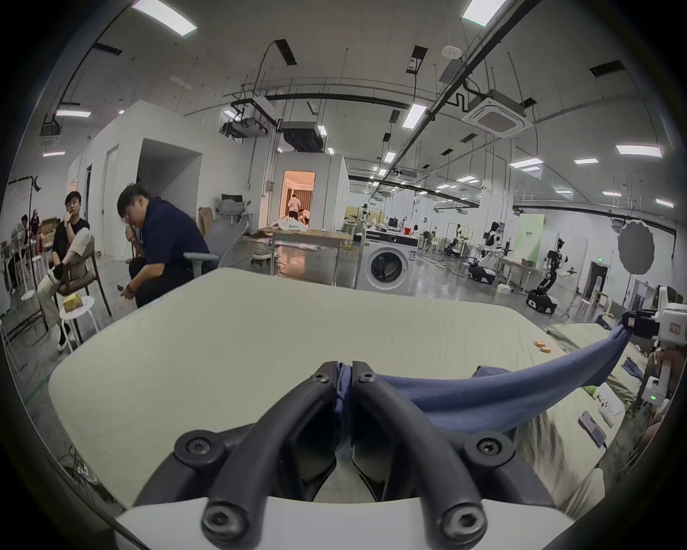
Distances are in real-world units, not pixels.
> How far from the point at <349, 330> is the point at <191, 199>?
5728 millimeters
> How far is the point at <180, 363> from the point at <496, 150>?
8796 millimeters
> What's the camera depth reading for the point at <496, 150>?
4969 millimeters
> Let me check the distance from the point at <268, 218> to the point at <412, 370>.
7406 millimeters
> How far is the point at <191, 199> from where the picture was taken?
4118 millimeters
> I want to know how far the point at <412, 370> is from the camera.
523 millimeters
